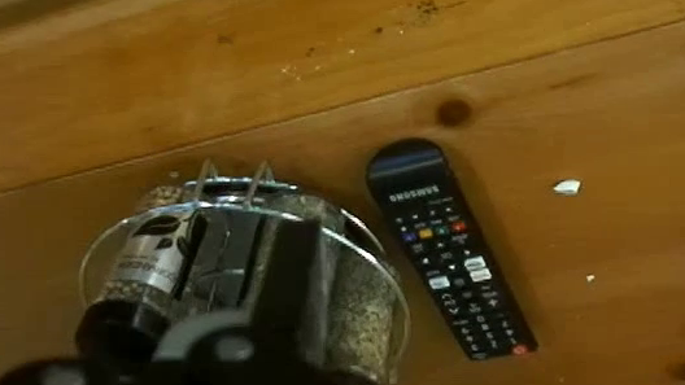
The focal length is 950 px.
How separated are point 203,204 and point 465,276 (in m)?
0.14

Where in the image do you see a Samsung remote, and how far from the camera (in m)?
[452,249], 0.494 m

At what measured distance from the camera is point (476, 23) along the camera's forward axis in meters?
0.41

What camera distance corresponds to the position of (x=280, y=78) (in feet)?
1.48

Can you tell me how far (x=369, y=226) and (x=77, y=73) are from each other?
0.556 ft

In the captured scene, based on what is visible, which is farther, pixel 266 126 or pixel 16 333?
pixel 16 333

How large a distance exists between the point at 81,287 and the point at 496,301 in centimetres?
24.9

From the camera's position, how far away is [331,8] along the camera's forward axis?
1.368 feet

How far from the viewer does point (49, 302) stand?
0.60 m

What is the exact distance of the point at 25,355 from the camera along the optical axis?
25.68 inches

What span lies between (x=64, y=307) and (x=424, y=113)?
281 mm

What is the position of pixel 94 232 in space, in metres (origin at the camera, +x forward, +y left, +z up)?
(0.550, 0.139, -0.022)

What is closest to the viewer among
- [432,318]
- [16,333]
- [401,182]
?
[401,182]

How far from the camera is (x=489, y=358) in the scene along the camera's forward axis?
56.1 cm

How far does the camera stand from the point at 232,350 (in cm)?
11.7

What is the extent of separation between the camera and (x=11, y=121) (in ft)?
1.61

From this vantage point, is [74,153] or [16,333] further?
[16,333]

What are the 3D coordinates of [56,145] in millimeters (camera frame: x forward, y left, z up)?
(499, 146, 25)
